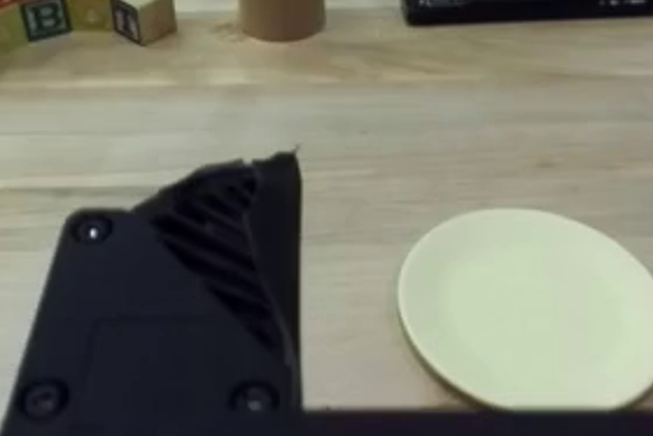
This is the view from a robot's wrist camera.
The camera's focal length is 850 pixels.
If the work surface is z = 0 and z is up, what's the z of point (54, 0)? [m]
Roughly 0.026 m.
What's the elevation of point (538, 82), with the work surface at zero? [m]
Roughly 0.000 m.
